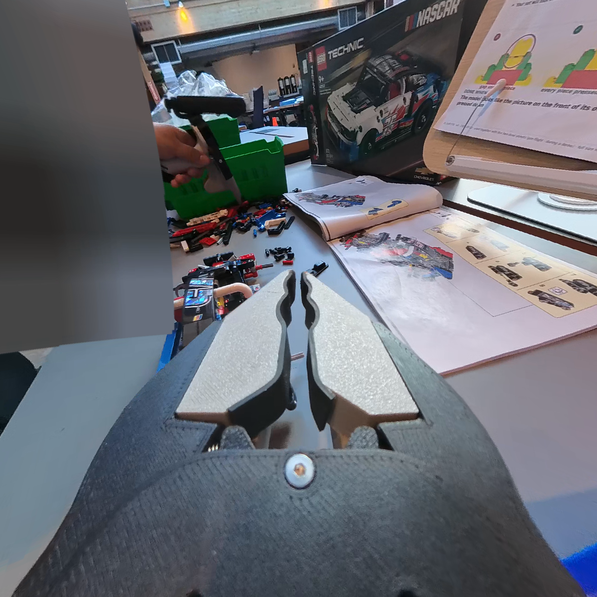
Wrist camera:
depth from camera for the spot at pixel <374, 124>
54.1 centimeters
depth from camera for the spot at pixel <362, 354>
8.2 centimeters
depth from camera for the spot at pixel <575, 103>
24.5 centimeters
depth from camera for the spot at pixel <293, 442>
16.9 centimeters
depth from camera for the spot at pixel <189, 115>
41.7 centimeters
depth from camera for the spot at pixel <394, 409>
6.5 centimeters
